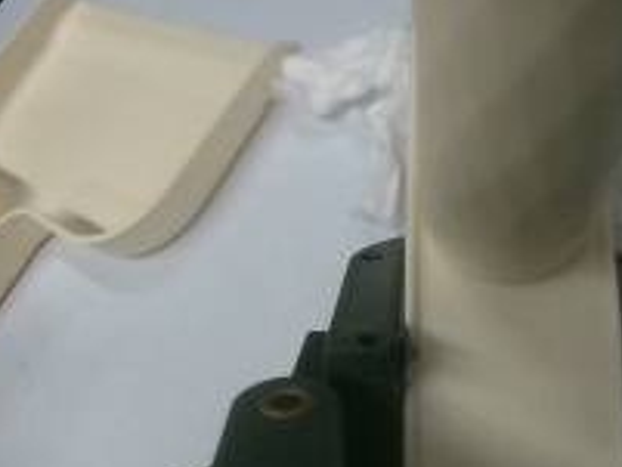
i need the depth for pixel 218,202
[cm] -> 24.8 cm
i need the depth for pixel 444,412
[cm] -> 7.9 cm
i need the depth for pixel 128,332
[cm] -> 24.3 cm
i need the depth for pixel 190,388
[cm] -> 21.6 cm
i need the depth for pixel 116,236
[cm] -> 24.5 cm
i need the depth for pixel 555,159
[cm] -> 6.1 cm
